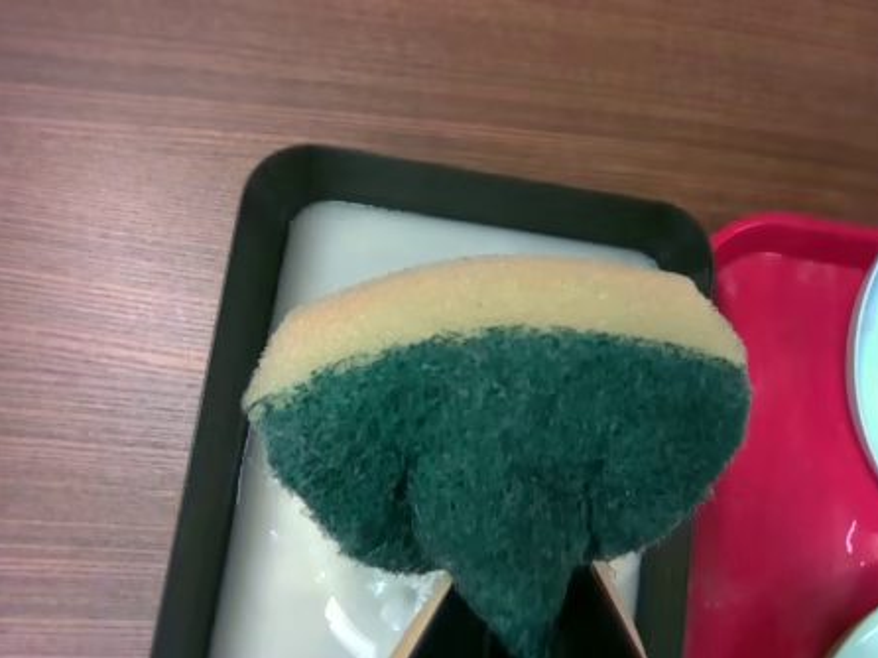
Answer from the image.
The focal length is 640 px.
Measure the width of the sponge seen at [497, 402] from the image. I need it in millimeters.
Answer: 45
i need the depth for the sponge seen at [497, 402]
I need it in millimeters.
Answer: 65
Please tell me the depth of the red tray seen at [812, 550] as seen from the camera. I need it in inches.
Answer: 11.2
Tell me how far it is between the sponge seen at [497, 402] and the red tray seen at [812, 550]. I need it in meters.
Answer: 0.267
